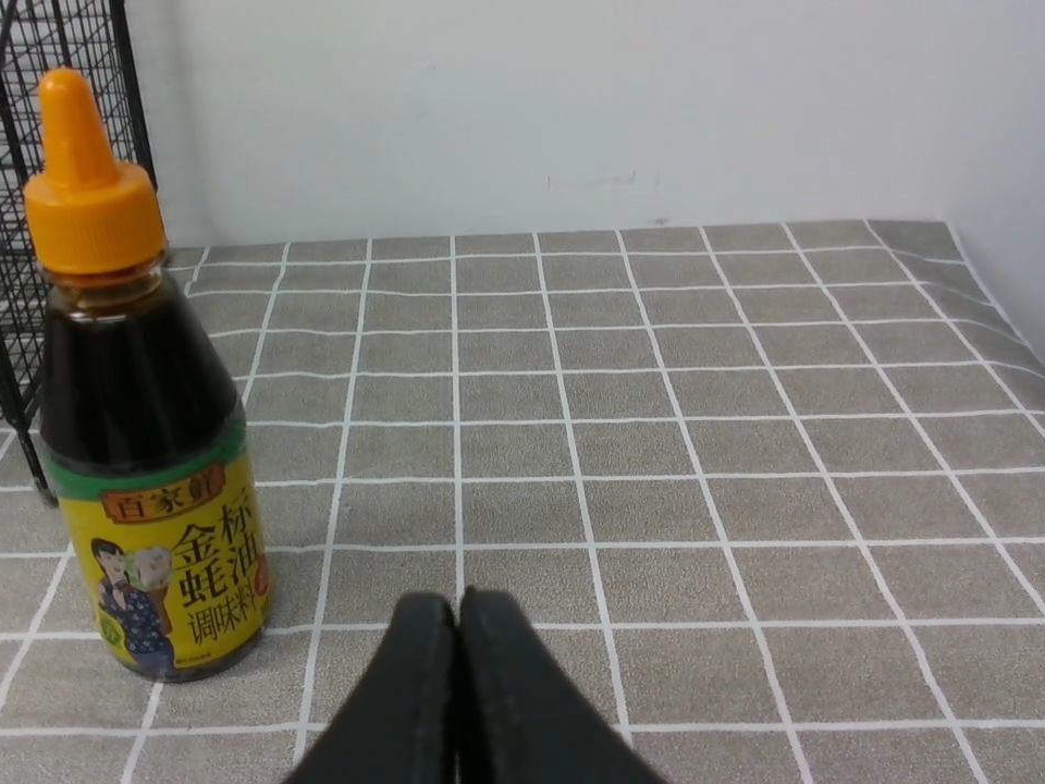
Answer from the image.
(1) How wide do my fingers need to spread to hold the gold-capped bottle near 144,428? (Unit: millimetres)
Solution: Approximately 47 millimetres
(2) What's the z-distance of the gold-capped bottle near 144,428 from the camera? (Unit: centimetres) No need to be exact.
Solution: Approximately 27 centimetres
